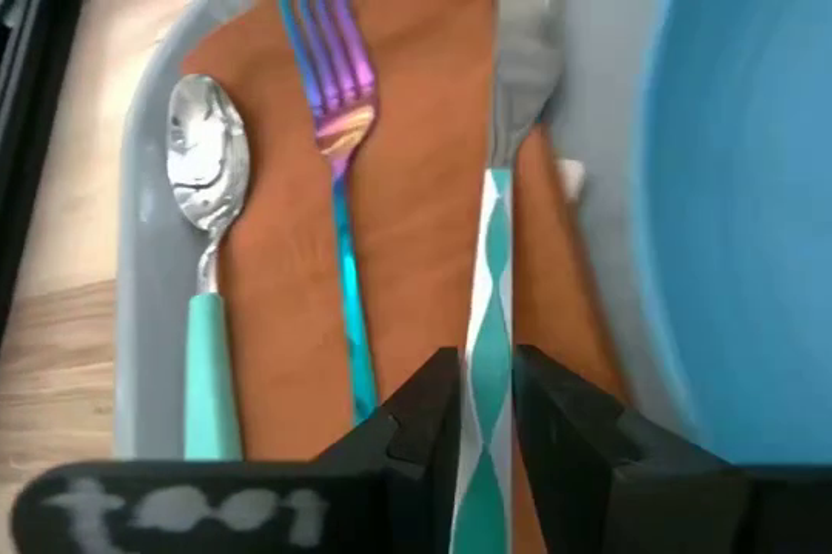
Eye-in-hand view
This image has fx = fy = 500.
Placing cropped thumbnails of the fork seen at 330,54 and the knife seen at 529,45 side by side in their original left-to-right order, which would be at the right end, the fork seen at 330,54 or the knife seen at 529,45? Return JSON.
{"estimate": "the knife"}
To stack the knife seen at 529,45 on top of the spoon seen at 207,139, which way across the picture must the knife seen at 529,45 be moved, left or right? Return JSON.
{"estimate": "left"}
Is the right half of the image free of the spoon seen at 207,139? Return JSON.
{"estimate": "yes"}
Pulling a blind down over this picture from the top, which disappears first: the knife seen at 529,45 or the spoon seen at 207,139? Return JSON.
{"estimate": "the knife"}
